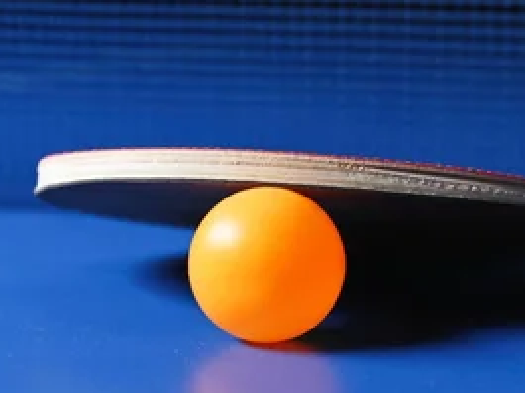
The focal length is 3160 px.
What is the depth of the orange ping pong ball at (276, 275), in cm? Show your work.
Endpoints: (187, 265), (346, 265)
Real size ≈ 4.8 cm
Size in the image = 346 - 187 = 159 px
Distance from the camera = focal length × real size / size in the image = 3160 × 4.8 / 159 = 95.4 cm
